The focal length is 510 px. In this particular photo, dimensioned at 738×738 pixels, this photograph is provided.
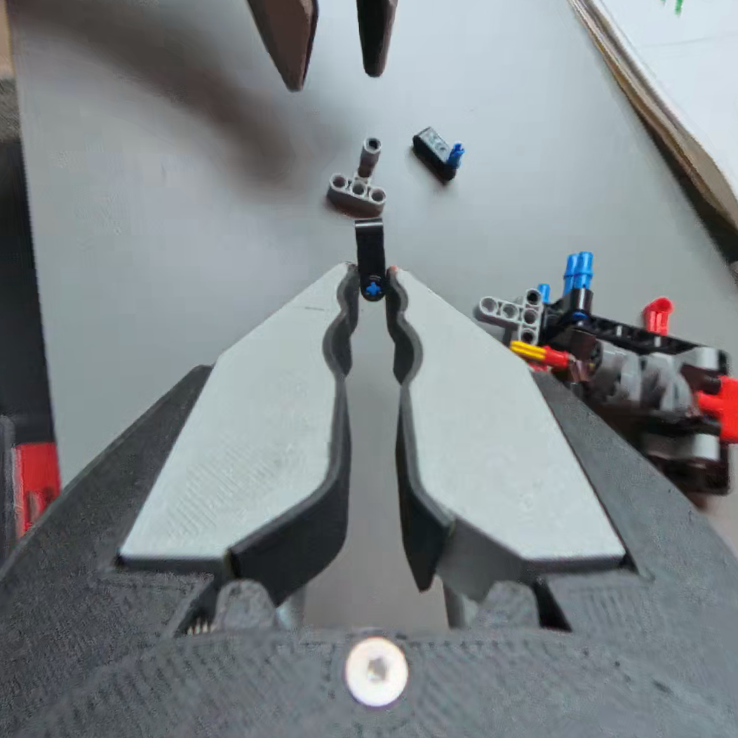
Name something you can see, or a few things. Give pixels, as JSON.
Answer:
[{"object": "blue pin", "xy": [375, 289]}]

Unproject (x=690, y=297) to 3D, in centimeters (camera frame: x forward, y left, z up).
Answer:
(21.7, -13.9, 3.2)

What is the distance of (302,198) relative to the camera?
19.9cm

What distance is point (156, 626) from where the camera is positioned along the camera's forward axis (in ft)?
0.198

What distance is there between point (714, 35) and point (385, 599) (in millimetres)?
316

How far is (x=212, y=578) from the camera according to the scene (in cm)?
6.5

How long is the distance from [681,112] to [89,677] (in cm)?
28.6

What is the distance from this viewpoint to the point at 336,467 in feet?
0.255

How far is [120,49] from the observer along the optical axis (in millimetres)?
200

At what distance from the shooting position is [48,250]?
179 mm

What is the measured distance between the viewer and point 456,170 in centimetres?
21.3

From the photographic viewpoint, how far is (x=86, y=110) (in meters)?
0.192

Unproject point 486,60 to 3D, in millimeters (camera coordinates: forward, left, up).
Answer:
(229, -56, 148)
